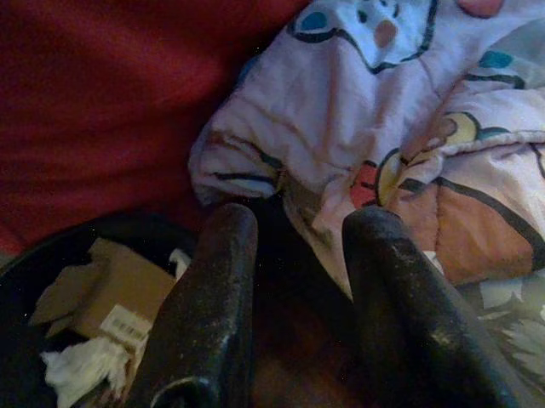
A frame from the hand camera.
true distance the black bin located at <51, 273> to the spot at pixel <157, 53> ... 0.274 meters
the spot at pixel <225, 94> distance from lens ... 0.371 meters
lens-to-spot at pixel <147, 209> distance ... 0.417 meters
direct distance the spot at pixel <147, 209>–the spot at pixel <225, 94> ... 0.167 meters
